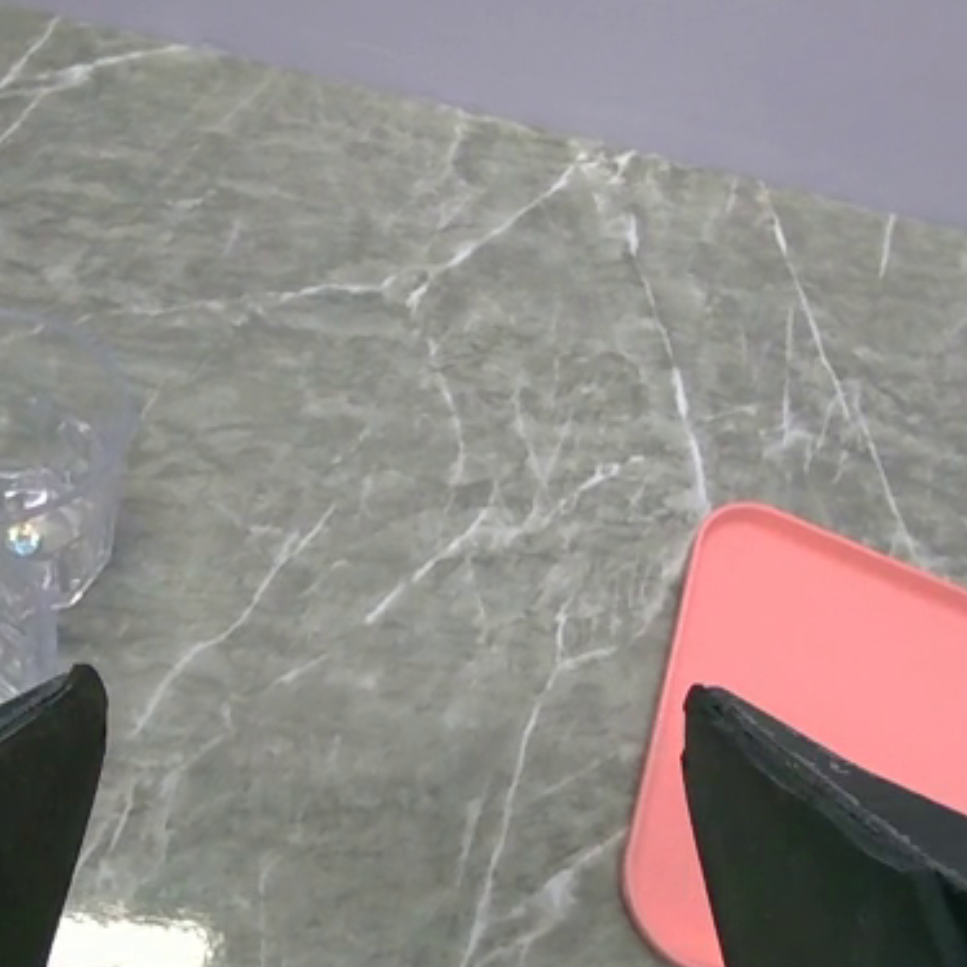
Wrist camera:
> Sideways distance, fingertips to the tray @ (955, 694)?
The sideways correction needed to align the end effector with the tray @ (955, 694) is 24.8 centimeters to the right.
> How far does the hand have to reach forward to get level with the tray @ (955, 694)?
Depth-wise, along the approach, the tray @ (955, 694) lies in front of the fingers by 18.0 centimeters.
